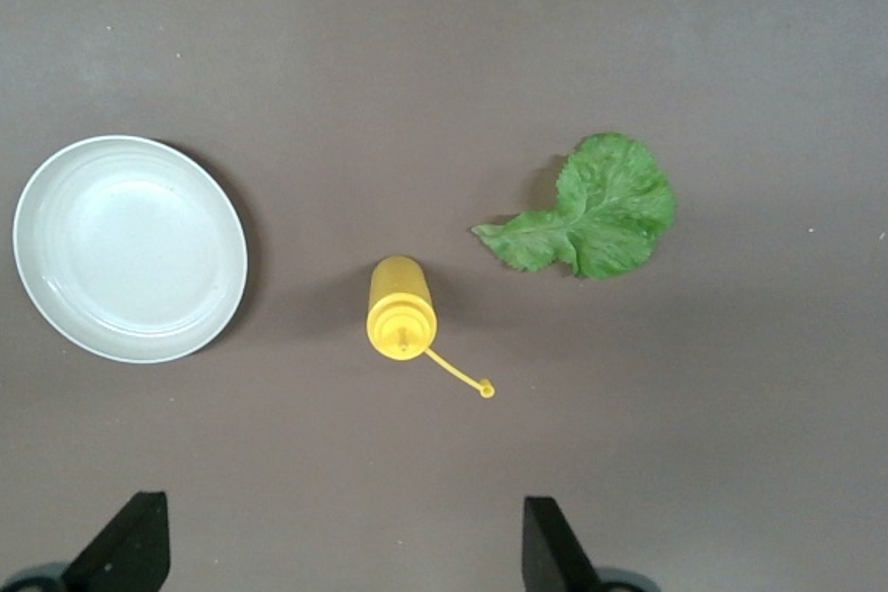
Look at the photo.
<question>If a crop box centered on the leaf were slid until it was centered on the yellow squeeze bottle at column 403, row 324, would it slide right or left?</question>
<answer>left</answer>
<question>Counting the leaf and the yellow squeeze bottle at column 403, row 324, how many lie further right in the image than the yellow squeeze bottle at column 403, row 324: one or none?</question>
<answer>one</answer>
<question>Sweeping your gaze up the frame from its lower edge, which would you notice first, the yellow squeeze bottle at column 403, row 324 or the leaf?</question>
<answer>the yellow squeeze bottle</answer>
